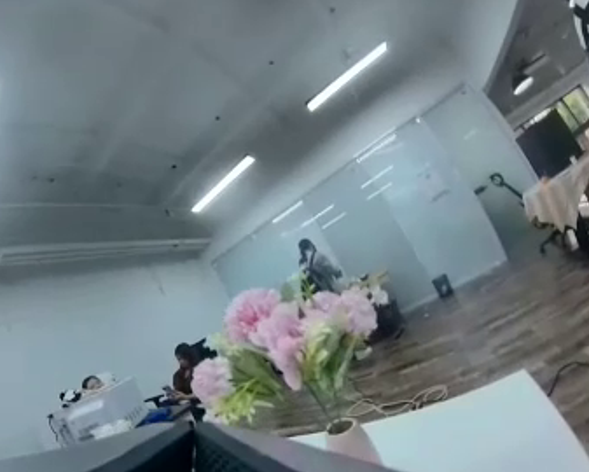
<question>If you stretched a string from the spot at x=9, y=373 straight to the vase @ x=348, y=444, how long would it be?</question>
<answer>3.50 m</answer>
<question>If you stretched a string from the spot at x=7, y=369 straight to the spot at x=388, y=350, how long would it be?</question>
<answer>4.36 m</answer>
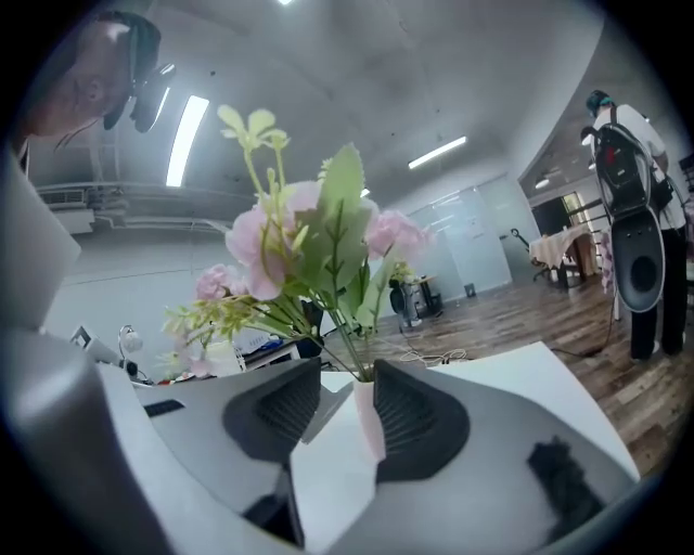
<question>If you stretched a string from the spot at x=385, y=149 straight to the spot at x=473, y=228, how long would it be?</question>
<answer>2.73 m</answer>
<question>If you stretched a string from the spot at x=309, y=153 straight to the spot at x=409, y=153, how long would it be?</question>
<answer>2.38 m</answer>
